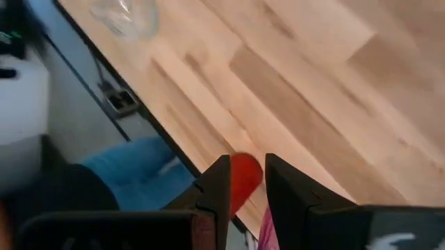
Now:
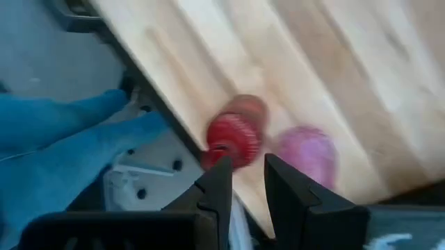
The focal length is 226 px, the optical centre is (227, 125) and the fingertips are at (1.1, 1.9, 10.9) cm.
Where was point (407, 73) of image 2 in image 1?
[375, 128]
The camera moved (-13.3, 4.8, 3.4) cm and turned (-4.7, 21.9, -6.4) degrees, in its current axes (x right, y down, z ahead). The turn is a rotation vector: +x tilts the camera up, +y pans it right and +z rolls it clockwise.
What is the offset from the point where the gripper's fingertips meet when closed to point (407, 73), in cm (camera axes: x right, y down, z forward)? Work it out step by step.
Match in image 1: (375, 128)
Lens distortion: small
Corrected for the turn = (375, 128) rotated by (4.7, -21.9, 6.4) degrees = (272, 120)
Parallax in x = 272 - 407 = -135 px
Pixels from centre = 272 - 227 = 45 px
Depth = (focal length * move right - pixels from centre * move ahead) / parallax = (226 * (-13.3) - 45 * 3.4) / (-135) = (-3005.8 - 153) / (-135) = -3158.8 / (-135) = 23.4 cm
Right of the camera: about 18.8 cm
Down from the camera: about -5.5 cm
Offset = (right, down, depth) - fingertips = (18.8, -5.5, 23.4) - (1.1, 1.9, 10.9) = (17.7, -7.4, 12.5) cm
Between the fingers? no
